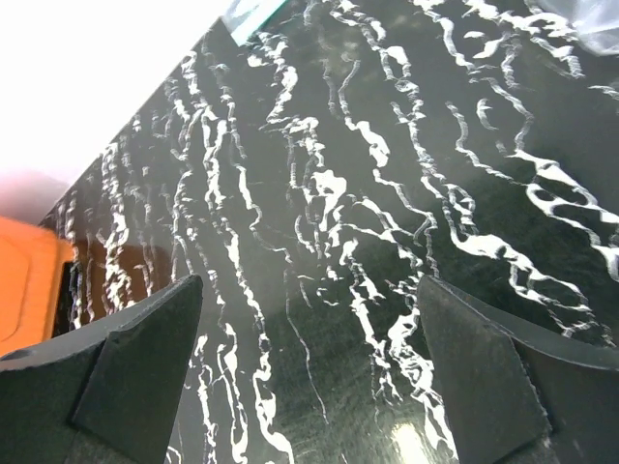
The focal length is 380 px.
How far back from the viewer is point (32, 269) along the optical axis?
0.548m

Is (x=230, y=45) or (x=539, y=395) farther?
(x=230, y=45)

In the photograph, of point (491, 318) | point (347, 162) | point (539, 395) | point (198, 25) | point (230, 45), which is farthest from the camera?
point (198, 25)

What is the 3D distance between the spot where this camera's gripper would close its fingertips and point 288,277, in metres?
0.196

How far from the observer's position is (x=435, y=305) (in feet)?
0.432

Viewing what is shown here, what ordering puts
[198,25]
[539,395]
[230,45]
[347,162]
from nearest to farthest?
[539,395] → [347,162] → [230,45] → [198,25]

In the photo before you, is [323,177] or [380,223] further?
[323,177]

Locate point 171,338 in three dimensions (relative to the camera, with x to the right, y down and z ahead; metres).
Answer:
(-0.044, 0.032, 0.117)

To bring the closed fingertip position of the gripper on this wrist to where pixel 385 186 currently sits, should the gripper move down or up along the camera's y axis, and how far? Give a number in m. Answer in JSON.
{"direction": "up", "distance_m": 0.060}

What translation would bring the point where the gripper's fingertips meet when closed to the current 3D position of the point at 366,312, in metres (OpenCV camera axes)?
(0.042, 0.040, 0.142)

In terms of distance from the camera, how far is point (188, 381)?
1.267ft

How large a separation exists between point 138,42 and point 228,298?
39.5cm

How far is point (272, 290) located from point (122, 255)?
0.932ft

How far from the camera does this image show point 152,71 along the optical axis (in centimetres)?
56.3

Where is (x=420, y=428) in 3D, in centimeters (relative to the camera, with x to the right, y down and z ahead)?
(7.1, 12.7, 24.9)

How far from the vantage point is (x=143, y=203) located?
52.2 centimetres

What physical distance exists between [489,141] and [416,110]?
6.8 centimetres

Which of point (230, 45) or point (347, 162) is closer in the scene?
point (347, 162)

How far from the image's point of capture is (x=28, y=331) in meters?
0.527

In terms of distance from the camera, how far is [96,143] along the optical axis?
0.634m

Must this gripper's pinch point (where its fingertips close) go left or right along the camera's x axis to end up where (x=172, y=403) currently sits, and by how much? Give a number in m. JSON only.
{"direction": "left", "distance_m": 0.043}

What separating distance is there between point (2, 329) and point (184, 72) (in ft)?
1.413

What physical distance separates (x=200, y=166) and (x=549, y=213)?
374 millimetres

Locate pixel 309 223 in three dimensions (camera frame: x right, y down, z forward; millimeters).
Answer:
(-3, -11, 344)

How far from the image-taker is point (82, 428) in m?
0.073

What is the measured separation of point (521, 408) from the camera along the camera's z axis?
76mm

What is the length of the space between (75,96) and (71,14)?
4.80 inches
